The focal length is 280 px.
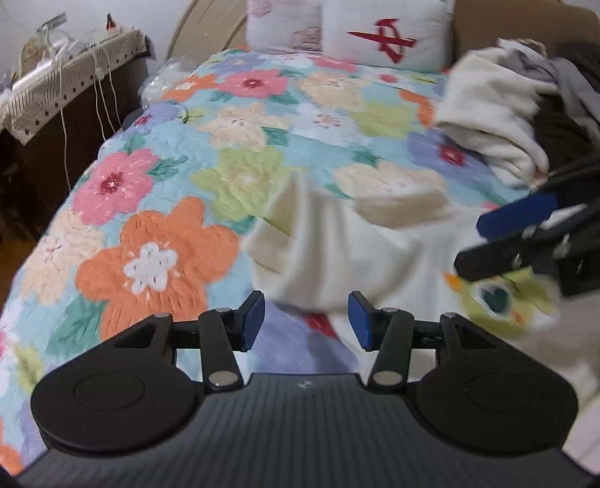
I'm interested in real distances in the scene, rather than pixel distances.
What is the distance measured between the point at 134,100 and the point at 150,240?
993 mm

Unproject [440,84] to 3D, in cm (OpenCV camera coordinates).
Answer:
(33.0, -36.3, 55.4)

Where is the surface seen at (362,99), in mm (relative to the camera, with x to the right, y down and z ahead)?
(112, -258, 491)

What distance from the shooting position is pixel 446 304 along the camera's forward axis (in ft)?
0.71

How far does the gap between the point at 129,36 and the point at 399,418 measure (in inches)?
52.02

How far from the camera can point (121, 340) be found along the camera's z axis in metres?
0.07

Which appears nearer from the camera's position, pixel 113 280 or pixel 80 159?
pixel 113 280

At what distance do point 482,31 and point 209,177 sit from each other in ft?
2.65

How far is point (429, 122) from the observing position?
44.5cm

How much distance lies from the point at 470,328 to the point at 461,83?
0.45 m

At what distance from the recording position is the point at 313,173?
0.35m

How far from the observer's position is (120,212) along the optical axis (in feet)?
0.99

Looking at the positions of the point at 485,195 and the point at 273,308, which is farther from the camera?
the point at 485,195

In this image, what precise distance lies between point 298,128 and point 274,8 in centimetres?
50.7

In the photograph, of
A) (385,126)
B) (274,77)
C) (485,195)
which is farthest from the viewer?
(274,77)

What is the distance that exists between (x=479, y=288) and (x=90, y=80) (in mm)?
1179

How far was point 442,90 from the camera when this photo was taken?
531 millimetres

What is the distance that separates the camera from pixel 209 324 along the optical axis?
88mm

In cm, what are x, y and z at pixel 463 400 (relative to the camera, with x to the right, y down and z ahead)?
(3.7, 3.8, 4.8)

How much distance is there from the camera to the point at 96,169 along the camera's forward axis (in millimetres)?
364

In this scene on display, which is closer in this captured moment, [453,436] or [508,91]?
[453,436]

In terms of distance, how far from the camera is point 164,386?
0.05m

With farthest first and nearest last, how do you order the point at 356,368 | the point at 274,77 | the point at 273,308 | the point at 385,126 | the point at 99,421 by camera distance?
the point at 274,77, the point at 385,126, the point at 273,308, the point at 356,368, the point at 99,421
